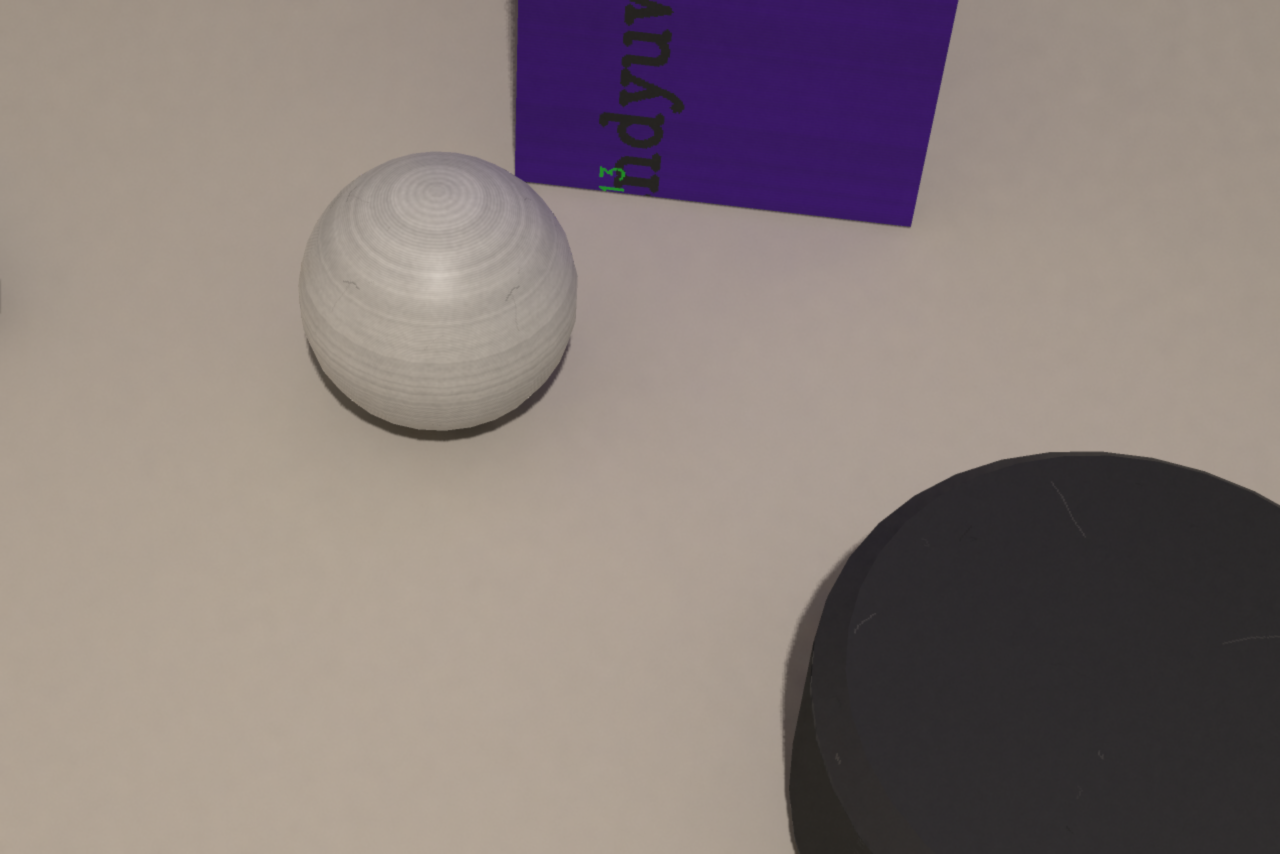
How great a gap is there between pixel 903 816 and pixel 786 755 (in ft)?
0.154

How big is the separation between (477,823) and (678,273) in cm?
11.1

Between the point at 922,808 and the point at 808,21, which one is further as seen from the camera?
the point at 808,21

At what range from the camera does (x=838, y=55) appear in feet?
1.199

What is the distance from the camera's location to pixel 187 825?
312 millimetres

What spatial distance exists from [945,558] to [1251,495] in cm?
4.6

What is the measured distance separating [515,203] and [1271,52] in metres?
0.171

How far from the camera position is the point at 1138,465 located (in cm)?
31.7

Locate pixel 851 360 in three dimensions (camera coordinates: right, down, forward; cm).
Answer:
(3.5, -1.1, 37.3)

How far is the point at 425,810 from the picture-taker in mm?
315

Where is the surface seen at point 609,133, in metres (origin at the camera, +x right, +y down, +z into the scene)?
(-0.005, -0.050, 0.384)

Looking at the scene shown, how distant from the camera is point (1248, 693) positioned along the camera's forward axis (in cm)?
29.3

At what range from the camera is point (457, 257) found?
0.328 meters

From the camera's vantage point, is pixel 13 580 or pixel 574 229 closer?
pixel 13 580

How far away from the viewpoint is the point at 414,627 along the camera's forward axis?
13.18 inches

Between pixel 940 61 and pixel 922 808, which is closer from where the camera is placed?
pixel 922 808

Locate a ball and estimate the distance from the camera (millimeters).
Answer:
(438,291), 327 millimeters

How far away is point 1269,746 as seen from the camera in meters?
0.288
